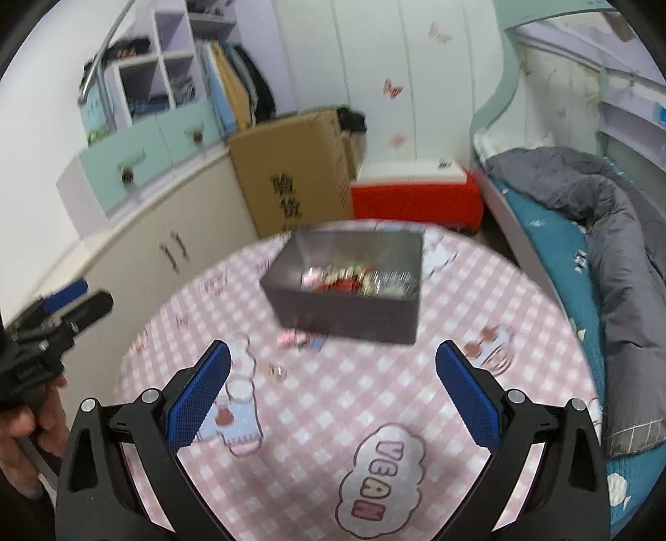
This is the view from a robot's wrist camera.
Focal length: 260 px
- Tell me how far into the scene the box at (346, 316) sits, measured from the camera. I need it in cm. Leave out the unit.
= 21.8
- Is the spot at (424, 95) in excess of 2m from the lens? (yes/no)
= No.
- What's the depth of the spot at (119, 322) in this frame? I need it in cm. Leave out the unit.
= 54.2
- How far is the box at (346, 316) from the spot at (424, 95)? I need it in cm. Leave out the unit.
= 157.4
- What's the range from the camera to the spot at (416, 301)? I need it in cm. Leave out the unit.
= 18.5
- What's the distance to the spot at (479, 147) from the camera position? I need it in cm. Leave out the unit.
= 121.6
